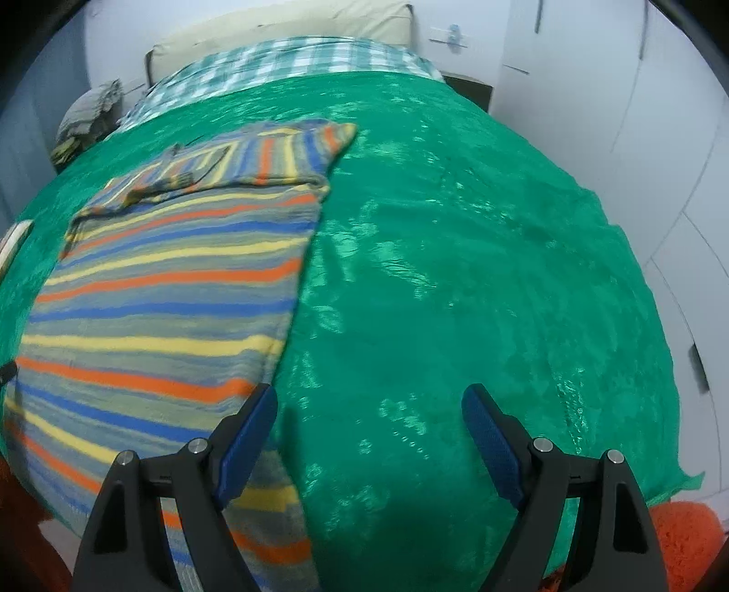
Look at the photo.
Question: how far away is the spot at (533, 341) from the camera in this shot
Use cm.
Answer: 14.8 centimeters

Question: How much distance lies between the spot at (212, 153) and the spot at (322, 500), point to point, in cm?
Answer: 38.6 centimeters

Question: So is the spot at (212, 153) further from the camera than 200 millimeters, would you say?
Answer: Yep

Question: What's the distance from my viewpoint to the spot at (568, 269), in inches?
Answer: 7.2 inches

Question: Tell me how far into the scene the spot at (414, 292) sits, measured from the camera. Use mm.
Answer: 166 millimeters

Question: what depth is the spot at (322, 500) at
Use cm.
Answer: 10.1 centimeters

